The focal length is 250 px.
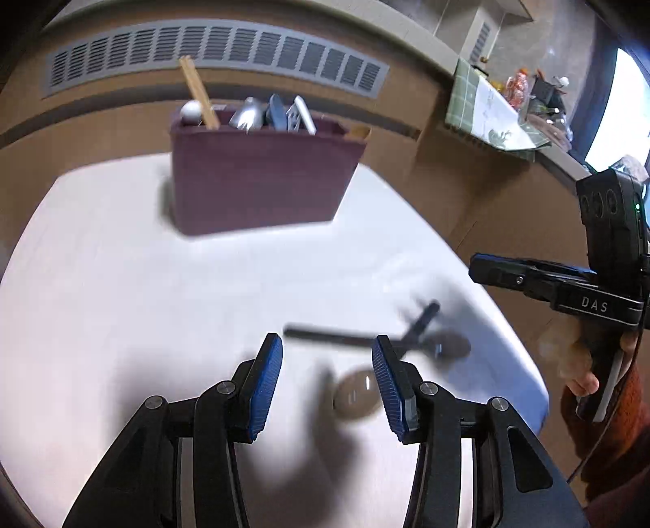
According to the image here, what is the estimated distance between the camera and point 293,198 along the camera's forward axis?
231mm

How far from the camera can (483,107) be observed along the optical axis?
1.342ft

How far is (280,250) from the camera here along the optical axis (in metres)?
0.23

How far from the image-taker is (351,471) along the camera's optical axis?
0.378ft

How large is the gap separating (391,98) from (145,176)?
1.437 feet

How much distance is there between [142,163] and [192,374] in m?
0.32

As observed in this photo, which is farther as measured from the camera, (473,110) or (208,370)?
(473,110)

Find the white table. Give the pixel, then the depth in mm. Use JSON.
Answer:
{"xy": [122, 284], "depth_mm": 147}

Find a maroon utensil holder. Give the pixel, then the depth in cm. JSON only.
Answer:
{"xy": [259, 182], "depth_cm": 19.7}

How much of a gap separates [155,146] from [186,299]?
0.29 m

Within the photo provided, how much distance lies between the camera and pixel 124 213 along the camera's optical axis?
0.636ft

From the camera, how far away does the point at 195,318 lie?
6.10 inches

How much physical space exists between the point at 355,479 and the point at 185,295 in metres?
0.17

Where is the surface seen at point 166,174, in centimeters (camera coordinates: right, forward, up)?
(-21.1, 26.1, 13.1)

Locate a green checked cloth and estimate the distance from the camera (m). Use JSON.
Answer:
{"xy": [487, 109], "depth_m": 0.418}

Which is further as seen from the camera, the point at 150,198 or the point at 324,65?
the point at 324,65

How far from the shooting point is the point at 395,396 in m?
0.07

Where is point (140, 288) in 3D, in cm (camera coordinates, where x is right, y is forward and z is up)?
(-14.2, 15.2, -1.2)

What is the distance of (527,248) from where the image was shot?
60.0cm

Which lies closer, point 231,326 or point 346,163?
point 231,326
